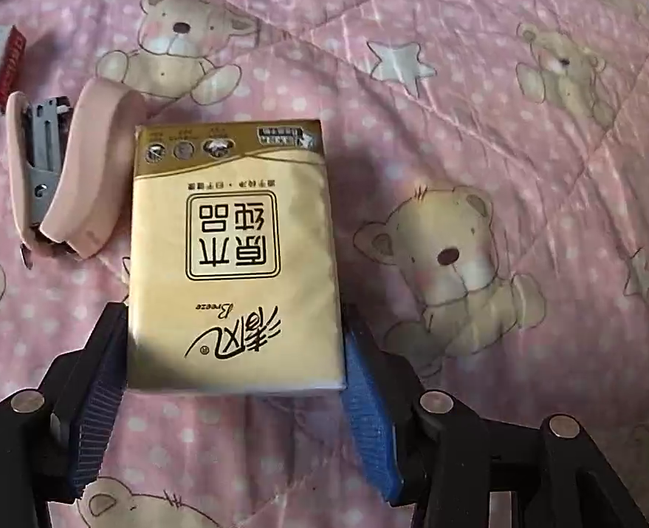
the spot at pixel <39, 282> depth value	0.123 metres
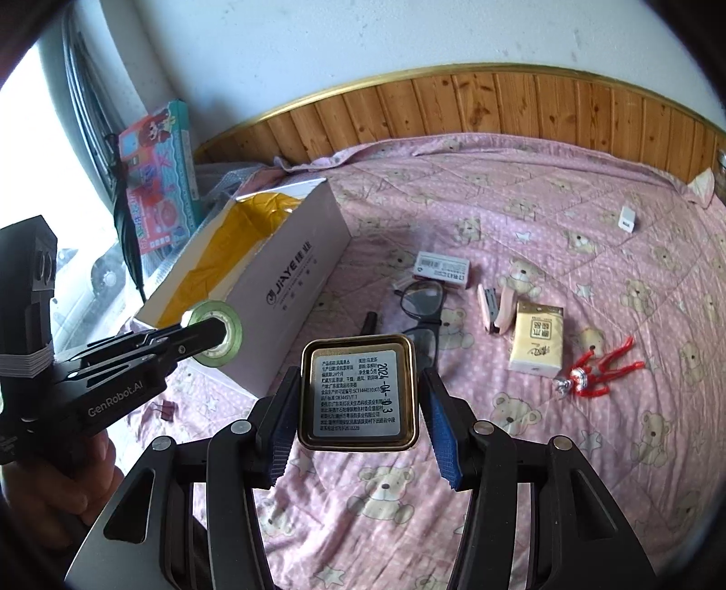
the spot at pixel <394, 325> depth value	0.333 metres
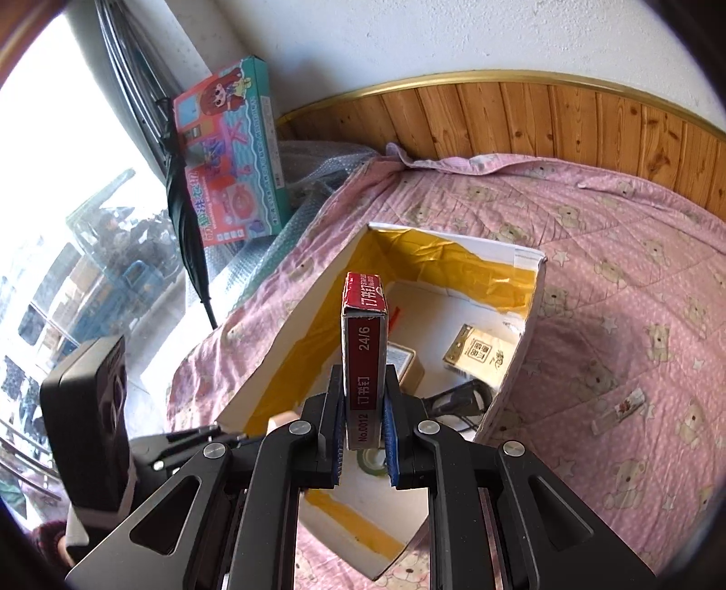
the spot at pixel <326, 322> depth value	0.346 metres
